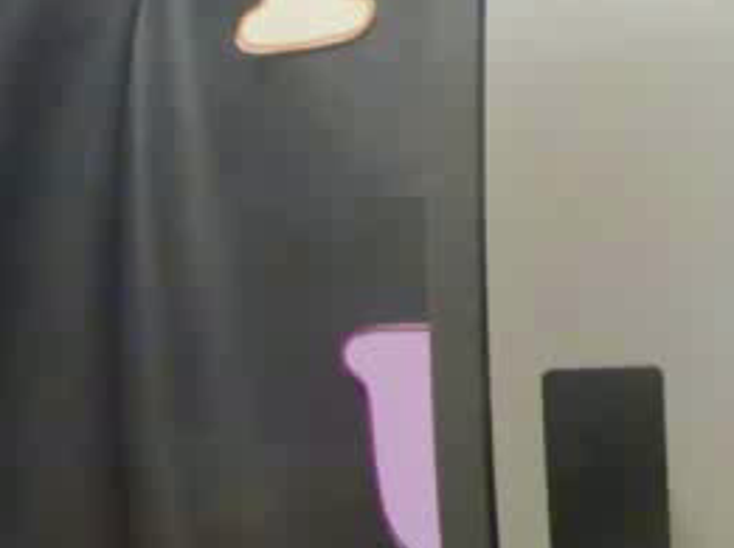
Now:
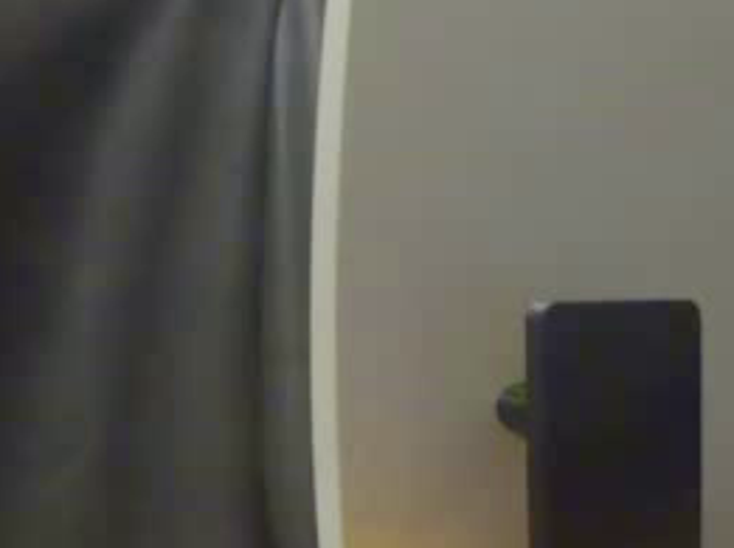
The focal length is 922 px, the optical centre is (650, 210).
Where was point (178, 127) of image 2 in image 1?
[23, 129]
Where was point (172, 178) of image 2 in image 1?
[16, 191]
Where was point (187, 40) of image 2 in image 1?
[36, 23]
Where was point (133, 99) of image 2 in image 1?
out of view
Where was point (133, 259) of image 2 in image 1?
out of view
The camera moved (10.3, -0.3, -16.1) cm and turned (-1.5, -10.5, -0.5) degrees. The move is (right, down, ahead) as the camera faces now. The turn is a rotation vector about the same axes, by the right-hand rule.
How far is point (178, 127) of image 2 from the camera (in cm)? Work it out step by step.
Same point in image 1: (23, 129)
Lens distortion: too large to triangulate
Depth ≈ 101.0 cm
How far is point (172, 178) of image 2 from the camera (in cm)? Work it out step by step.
Same point in image 1: (16, 191)
Lens distortion: too large to triangulate
Depth ≈ 99.1 cm
